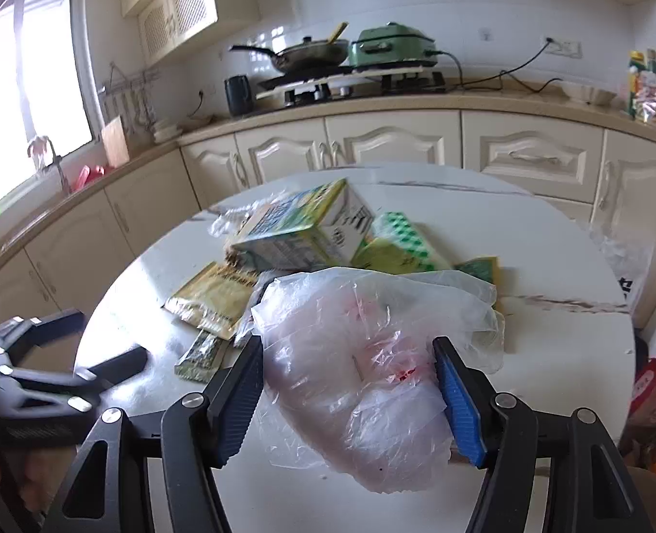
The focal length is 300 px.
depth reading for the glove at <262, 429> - Not in view
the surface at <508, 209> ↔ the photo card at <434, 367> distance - No photo card in this image
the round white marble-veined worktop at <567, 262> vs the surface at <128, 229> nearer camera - The round white marble-veined worktop at <567, 262>
